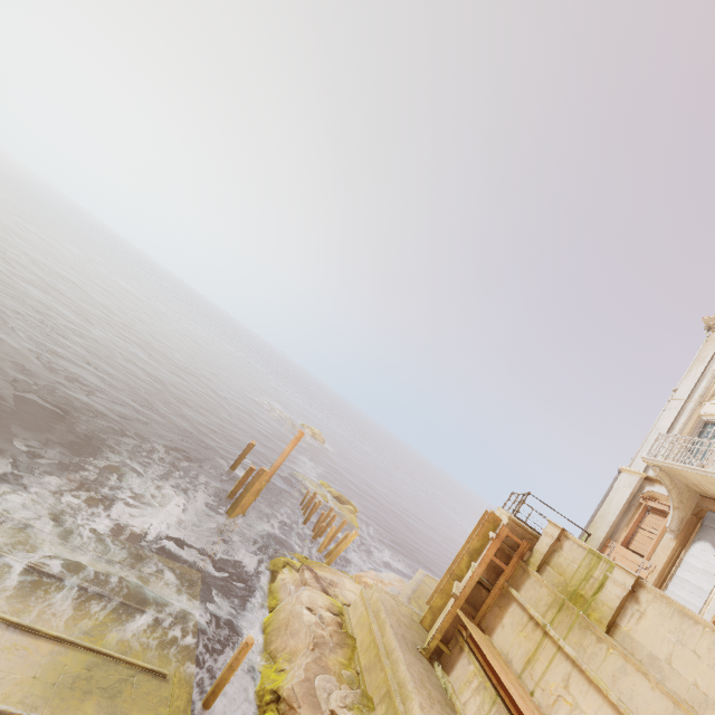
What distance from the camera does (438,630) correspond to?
444 inches

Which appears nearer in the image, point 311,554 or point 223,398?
point 311,554

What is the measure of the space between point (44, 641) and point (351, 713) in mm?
7284

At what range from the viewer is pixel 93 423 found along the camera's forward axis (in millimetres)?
18656

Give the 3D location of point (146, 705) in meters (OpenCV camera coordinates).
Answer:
(-4.57, 7.56, 7.76)

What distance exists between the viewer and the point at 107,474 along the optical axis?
15.3m

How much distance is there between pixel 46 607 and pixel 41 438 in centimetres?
930

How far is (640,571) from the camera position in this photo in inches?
507

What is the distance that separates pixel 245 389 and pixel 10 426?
148ft

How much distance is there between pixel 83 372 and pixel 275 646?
21303 millimetres

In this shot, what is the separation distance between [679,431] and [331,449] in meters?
51.2

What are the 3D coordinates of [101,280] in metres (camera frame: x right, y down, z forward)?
(-44.64, -13.33, 62.25)

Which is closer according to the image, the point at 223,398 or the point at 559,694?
the point at 559,694

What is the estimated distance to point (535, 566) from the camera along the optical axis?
10.7 meters

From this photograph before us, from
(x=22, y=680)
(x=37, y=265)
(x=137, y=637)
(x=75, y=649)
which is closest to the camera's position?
(x=22, y=680)

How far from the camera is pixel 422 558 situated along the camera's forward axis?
122ft

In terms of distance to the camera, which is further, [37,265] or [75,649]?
[37,265]

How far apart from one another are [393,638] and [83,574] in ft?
29.6

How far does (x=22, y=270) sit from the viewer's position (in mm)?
35844

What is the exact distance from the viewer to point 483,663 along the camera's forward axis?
32.1 feet

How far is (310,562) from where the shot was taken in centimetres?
1767

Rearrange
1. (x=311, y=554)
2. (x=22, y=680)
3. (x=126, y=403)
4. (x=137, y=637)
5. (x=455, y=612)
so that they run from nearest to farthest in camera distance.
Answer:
(x=22, y=680)
(x=137, y=637)
(x=455, y=612)
(x=311, y=554)
(x=126, y=403)

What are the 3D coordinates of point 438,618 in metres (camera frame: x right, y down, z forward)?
(2.89, 9.31, 12.77)
